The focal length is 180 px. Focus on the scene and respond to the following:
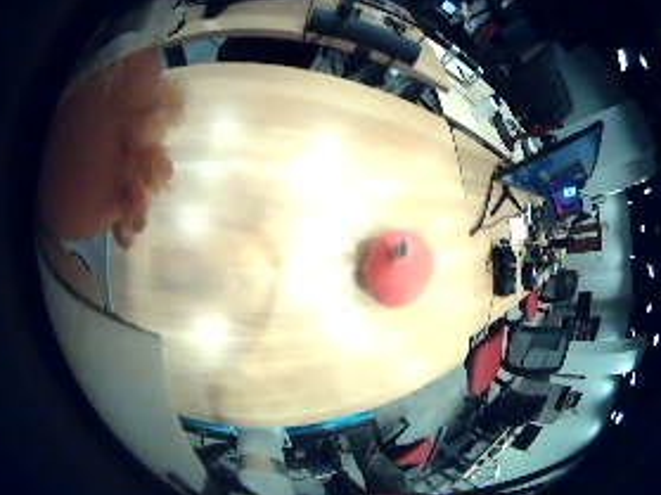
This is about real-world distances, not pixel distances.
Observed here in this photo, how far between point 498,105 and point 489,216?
54.4 centimetres

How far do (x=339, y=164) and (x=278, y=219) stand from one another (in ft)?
0.484

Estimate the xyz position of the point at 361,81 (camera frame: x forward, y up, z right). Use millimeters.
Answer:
(708, 906, 139)

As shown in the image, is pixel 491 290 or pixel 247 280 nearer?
pixel 247 280

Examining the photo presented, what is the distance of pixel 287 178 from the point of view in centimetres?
28.1

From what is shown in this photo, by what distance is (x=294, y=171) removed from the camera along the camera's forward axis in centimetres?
28.4

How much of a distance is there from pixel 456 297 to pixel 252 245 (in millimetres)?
456

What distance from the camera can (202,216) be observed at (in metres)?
0.248

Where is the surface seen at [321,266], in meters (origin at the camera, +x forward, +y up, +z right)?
(0.294, -0.031, -0.016)

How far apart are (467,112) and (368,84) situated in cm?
57.7

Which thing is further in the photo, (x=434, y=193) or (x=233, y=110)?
(x=434, y=193)

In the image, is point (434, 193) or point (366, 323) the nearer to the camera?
point (366, 323)

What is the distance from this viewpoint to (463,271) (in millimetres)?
384

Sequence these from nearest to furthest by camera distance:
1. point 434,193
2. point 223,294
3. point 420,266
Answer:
point 420,266 < point 223,294 < point 434,193

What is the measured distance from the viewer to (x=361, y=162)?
315mm

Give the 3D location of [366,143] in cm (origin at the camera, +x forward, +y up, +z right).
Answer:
(31.9, 21.1, 6.8)

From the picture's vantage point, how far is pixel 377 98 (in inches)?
13.00

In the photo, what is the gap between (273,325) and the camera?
274 mm

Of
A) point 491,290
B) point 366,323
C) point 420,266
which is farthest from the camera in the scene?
point 491,290

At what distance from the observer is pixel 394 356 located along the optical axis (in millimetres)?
328

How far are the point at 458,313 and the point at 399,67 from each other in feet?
2.188

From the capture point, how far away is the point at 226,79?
0.241m

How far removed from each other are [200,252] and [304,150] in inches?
9.47
